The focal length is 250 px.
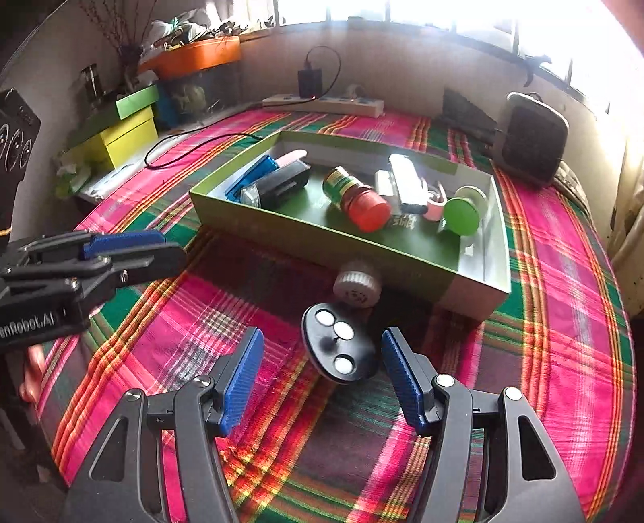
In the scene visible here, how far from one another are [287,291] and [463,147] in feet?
1.243

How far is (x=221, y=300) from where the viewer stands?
15.6 cm

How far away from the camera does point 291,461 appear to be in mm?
94

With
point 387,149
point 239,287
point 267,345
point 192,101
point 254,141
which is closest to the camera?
point 267,345

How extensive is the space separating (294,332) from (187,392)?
80 millimetres

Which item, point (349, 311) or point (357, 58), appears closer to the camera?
point (349, 311)

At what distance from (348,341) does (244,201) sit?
0.137 meters

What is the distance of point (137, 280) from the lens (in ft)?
0.315

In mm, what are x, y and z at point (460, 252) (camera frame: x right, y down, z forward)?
(110, -14, 173)

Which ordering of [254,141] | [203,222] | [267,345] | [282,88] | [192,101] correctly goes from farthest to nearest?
[282,88] > [192,101] > [254,141] > [203,222] > [267,345]

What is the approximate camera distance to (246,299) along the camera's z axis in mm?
155

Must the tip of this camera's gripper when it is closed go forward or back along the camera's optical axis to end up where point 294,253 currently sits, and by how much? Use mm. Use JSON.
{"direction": "forward", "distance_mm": 44}

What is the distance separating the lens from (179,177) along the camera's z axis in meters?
0.277

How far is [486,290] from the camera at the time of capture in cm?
11.6

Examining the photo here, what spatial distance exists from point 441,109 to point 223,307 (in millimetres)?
553

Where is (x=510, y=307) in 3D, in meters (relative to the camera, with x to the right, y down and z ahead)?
(0.140, 0.028, 0.141)

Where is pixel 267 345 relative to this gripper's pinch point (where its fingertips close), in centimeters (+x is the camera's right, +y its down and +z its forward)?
(-3.2, 0.7, 0.7)

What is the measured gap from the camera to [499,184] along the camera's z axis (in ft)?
0.825

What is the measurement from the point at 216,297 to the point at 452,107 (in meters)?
0.543

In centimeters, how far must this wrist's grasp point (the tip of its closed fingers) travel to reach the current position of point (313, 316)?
1.5

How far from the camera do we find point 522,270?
161 millimetres

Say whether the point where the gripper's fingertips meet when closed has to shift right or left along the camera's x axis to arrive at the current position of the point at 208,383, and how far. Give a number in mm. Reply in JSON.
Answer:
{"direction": "left", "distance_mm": 39}

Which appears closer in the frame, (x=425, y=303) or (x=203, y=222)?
(x=425, y=303)

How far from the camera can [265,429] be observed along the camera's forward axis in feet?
0.343

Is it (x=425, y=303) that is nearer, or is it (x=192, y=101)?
(x=425, y=303)

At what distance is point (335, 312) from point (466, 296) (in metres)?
0.078

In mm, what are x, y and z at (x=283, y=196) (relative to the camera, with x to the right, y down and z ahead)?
(-32, -64, 206)
